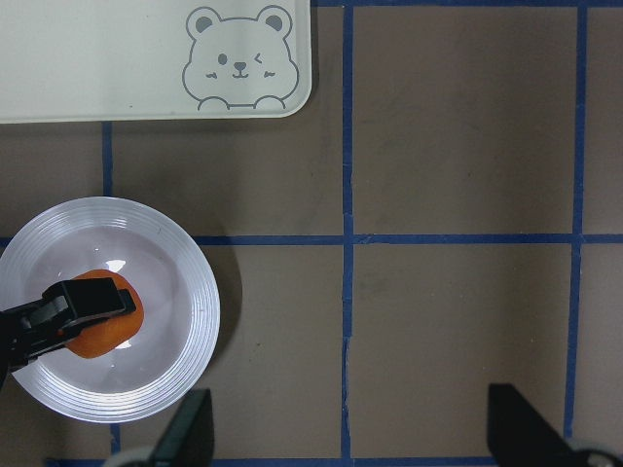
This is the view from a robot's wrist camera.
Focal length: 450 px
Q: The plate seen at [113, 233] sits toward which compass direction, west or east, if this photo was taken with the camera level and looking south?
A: east
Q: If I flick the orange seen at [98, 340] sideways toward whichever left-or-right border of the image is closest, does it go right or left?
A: left
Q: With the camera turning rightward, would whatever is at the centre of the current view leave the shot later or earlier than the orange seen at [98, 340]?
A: later
